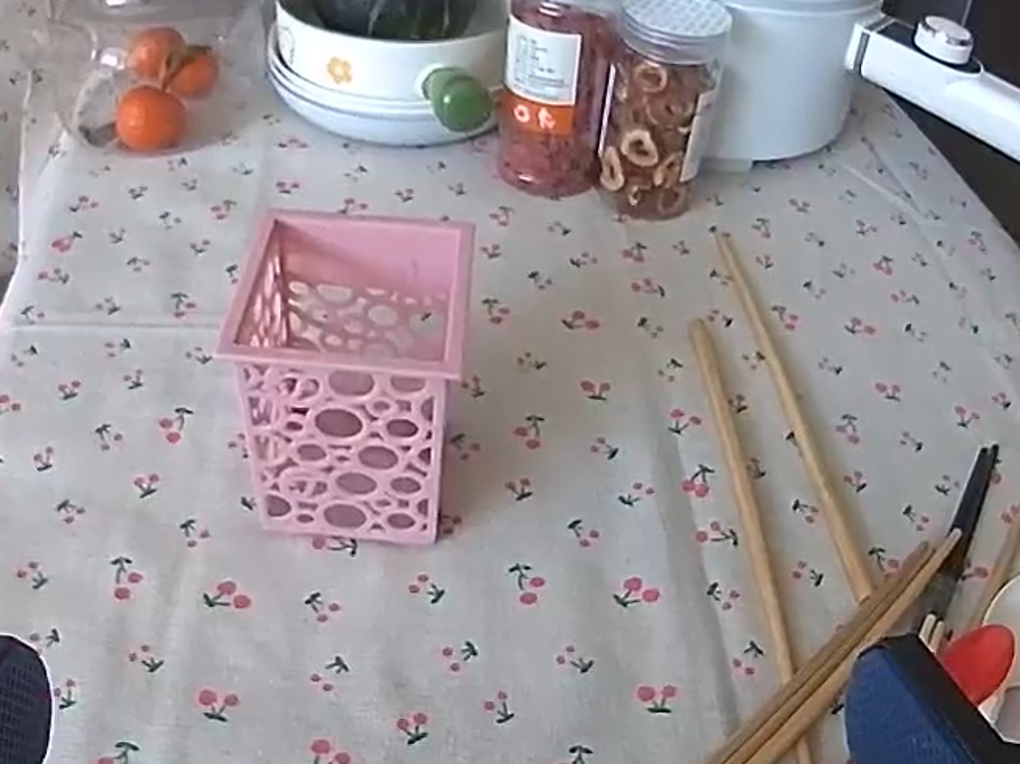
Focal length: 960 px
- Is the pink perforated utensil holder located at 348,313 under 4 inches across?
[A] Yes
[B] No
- A
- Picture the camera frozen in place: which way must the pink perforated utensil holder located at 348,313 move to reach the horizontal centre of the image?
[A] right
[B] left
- A
